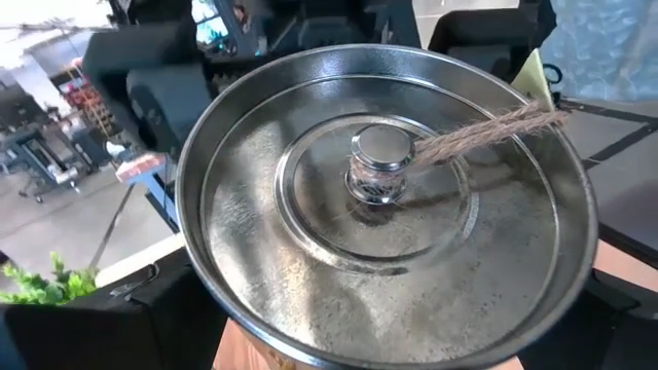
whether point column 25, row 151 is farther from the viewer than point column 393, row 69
Yes
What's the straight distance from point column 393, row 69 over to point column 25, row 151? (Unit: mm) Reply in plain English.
It's about 5692 millimeters.
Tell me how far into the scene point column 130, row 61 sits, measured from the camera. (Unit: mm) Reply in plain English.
I'd say 130 millimeters.
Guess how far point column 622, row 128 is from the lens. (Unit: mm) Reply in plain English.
Around 1864 millimeters.
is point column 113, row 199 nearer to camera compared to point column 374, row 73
No
